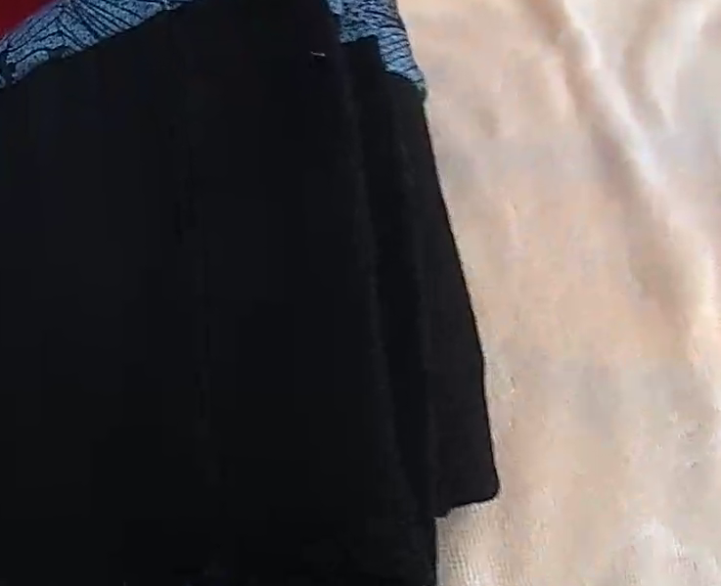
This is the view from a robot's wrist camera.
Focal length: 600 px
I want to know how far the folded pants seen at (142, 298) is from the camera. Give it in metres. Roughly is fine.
0.13 metres

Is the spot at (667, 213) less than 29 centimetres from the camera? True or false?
true

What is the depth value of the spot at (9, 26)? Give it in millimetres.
259 millimetres

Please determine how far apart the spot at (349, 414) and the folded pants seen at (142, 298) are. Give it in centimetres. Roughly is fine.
6 centimetres

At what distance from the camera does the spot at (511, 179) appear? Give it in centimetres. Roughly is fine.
18 centimetres

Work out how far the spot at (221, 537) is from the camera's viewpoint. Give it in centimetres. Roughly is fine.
12 centimetres

